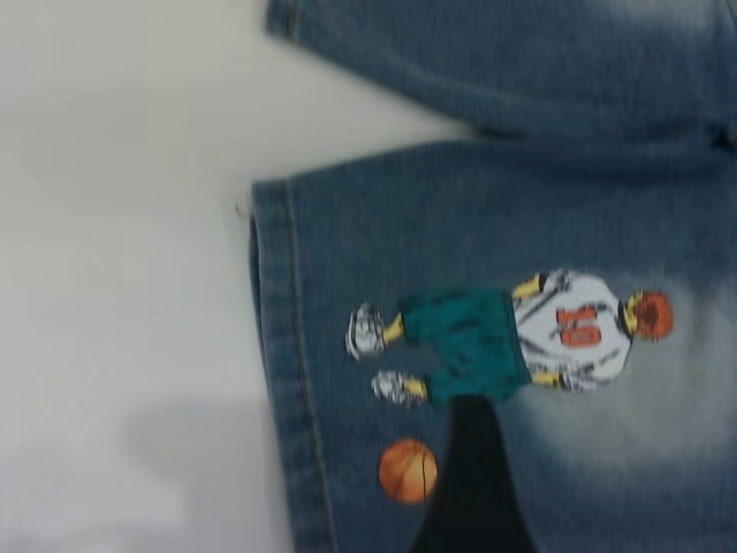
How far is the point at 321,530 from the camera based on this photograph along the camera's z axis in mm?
268

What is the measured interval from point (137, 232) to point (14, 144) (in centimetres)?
6.4

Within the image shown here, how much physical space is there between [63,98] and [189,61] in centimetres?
5.6

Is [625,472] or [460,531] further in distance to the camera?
[625,472]

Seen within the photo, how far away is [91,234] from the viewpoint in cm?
29.6

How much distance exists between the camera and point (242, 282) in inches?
11.85

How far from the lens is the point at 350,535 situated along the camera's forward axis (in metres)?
0.267

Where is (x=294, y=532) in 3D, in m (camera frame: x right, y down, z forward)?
(-0.031, 0.095, 0.271)

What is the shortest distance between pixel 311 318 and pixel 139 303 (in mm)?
71

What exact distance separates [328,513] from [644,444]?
131 millimetres

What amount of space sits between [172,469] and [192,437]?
0.046 feet

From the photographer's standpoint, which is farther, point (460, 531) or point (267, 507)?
point (267, 507)

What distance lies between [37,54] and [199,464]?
19.2 cm

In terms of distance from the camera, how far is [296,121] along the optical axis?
1.059ft

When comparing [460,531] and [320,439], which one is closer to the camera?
[460,531]

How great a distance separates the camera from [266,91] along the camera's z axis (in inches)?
12.78

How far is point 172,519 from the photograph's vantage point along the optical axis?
0.888 feet

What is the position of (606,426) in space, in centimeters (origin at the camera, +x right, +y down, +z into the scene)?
(9.4, 5.9, 29.0)

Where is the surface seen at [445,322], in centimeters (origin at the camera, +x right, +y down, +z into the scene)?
(2.9, 1.6, 29.0)

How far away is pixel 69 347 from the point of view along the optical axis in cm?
28.2

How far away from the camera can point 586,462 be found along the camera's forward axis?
285 millimetres
